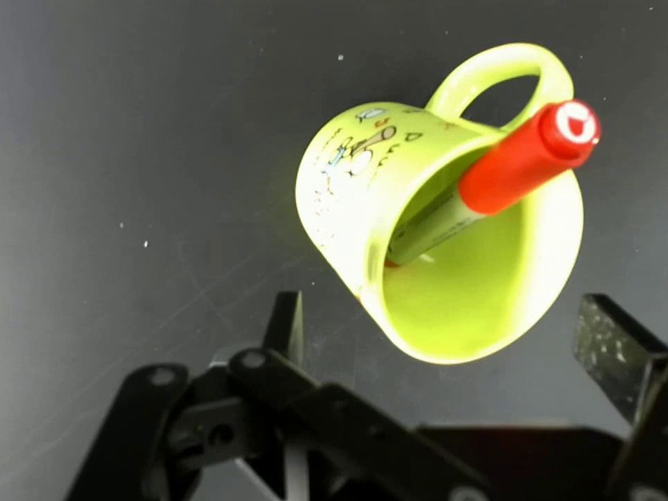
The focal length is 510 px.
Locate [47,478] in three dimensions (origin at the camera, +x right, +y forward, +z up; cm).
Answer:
(-14.6, 26.4, -11.7)

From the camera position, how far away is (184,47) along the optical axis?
0.696 feet

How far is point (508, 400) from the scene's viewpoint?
368 millimetres

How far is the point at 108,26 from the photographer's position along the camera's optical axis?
201 millimetres

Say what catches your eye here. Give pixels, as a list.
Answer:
- handle [518, 59]

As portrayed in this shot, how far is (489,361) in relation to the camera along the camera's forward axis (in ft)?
1.14

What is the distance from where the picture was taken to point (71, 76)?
0.20m

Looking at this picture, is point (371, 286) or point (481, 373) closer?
point (371, 286)

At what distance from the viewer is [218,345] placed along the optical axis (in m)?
0.27

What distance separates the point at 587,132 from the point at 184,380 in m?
0.11

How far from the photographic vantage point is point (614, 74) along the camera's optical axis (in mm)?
292

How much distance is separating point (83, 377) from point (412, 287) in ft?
0.55

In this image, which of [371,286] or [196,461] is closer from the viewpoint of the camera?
[196,461]

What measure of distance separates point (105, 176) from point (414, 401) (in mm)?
231

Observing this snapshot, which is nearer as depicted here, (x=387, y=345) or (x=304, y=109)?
(x=304, y=109)

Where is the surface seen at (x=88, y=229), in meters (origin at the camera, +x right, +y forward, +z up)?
(-0.107, 0.226, 0.009)

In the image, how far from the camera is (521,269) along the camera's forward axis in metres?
0.19

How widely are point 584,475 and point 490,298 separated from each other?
0.11m
